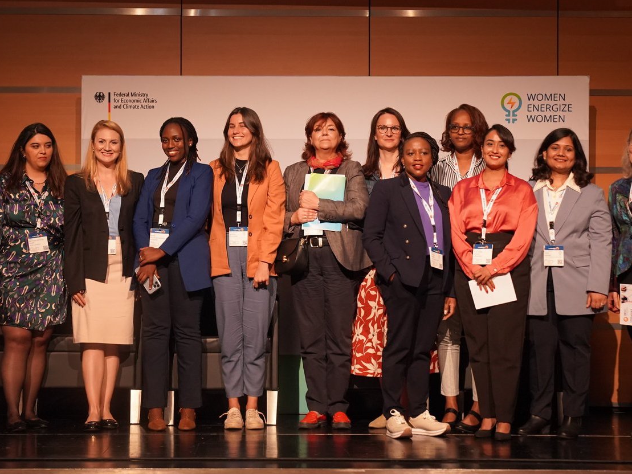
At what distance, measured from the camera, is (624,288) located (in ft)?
13.4

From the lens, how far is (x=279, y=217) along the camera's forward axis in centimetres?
432

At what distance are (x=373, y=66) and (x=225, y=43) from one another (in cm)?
96

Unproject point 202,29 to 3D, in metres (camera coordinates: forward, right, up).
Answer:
(5.56, -0.73, 1.34)

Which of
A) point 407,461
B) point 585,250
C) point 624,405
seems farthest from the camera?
point 624,405

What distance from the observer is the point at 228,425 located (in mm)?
4244

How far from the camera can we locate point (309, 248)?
4285mm

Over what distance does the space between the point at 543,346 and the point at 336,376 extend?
3.27 ft

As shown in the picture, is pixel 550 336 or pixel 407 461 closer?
pixel 407 461

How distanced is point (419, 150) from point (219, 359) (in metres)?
1.64

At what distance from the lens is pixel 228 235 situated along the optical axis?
4293 mm

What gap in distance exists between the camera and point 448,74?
18.4 feet

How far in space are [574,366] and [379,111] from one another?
1.70m

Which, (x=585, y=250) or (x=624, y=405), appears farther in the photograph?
(x=624, y=405)

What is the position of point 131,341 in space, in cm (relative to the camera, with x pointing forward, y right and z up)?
(436, -92, -52)

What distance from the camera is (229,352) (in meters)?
4.29

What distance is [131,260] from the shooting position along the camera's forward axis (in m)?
4.35

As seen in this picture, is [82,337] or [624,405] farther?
[624,405]

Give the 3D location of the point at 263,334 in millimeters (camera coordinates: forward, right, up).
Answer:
(4283, -260, -478)

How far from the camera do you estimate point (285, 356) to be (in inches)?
200

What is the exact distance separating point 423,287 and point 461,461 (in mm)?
911

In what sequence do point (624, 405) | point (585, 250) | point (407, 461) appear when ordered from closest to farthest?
point (407, 461), point (585, 250), point (624, 405)

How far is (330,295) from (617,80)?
2.64m
